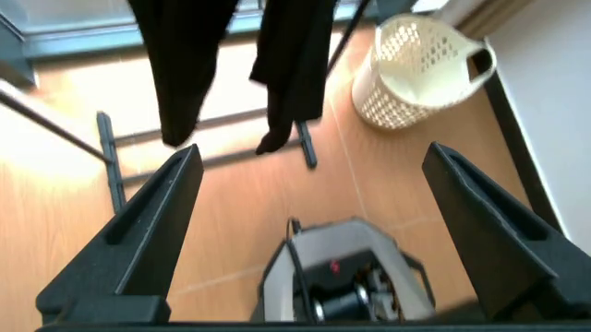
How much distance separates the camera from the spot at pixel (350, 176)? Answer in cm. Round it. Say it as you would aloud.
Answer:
One hundred twenty-nine centimetres.
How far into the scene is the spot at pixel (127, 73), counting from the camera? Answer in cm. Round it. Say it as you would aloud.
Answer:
One hundred twenty-four centimetres.
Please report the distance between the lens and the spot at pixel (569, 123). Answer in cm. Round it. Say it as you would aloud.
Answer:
One hundred sixteen centimetres.
